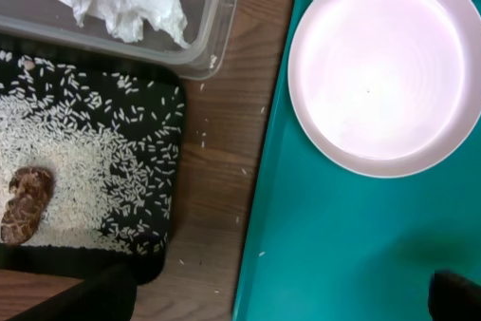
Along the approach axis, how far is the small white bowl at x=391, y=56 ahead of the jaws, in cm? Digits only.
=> 23.6
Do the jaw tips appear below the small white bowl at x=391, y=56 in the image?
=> yes
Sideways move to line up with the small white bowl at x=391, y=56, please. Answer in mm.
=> 101 right
